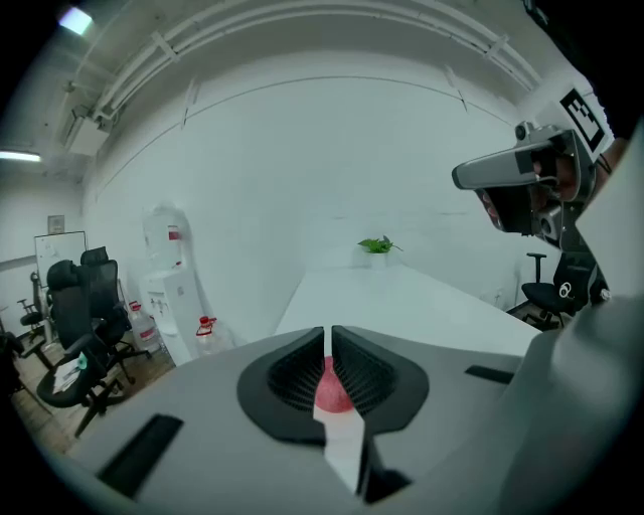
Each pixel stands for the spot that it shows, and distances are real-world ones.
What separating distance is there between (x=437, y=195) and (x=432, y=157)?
27.7 centimetres

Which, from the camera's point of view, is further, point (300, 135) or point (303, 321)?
point (300, 135)

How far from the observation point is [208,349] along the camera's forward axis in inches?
30.59

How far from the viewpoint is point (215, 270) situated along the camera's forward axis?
0.96m

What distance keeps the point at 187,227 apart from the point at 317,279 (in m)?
1.07

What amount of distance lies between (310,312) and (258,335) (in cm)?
85.2

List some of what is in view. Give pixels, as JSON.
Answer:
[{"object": "apple", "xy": [334, 394]}]

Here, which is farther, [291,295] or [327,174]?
[291,295]

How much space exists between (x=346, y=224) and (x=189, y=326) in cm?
131.8

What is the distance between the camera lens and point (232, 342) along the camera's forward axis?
0.97 meters

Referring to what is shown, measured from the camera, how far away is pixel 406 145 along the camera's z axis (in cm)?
80.0

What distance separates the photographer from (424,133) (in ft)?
2.54

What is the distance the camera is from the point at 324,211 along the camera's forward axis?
886mm

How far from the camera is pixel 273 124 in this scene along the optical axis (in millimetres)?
799

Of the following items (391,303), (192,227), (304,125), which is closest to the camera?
(391,303)

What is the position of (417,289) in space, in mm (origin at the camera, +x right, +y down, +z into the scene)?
(355, 127, 516)

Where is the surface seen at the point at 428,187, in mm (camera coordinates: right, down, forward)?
(691, -453, 837)

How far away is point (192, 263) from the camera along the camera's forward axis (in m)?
0.96
